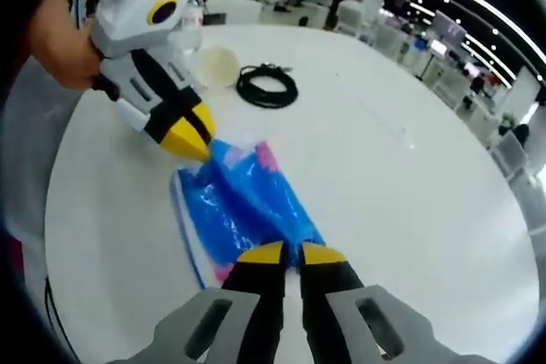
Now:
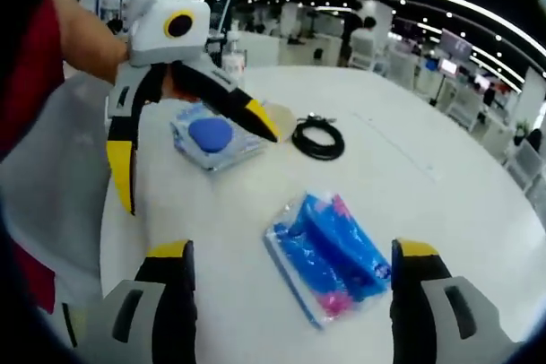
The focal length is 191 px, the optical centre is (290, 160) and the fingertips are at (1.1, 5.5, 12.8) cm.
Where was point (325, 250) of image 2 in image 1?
[237, 207]
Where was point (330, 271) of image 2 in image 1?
[233, 233]
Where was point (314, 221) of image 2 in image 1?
[222, 172]
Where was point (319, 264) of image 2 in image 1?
[224, 223]
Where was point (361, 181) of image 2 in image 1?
[309, 133]
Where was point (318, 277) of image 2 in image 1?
[220, 240]
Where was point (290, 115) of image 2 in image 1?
[234, 60]
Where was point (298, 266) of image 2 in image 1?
[197, 222]
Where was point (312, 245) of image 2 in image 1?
[221, 199]
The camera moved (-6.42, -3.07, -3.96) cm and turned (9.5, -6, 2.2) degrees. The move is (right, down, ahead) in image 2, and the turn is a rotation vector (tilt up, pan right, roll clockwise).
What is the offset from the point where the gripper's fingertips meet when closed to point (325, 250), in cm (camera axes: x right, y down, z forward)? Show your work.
In image 1: (237, 207)
Lens distortion: too large to triangulate
Depth by eye ≈ 17.6 cm
Right of the camera ≈ 3.6 cm
Down from the camera ≈ 9.2 cm
From the fingertips = (right, down, depth) - fingertips = (3.6, 9.2, 17.6) - (1.1, 5.5, 12.8) = (2.5, 3.7, 4.8) cm
If I closed now, would that point be between the fingertips? no
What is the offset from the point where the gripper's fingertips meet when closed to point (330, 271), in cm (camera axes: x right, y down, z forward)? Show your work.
In image 1: (233, 233)
Lens distortion: too large to triangulate
Depth by eye ≈ 16.6 cm
Right of the camera ≈ 4.0 cm
Down from the camera ≈ 11.2 cm
From the fingertips = (right, down, depth) - fingertips = (4.0, 11.2, 16.6) - (1.1, 5.5, 12.8) = (2.9, 5.7, 3.8) cm
If I closed now, would that point be between the fingertips? no
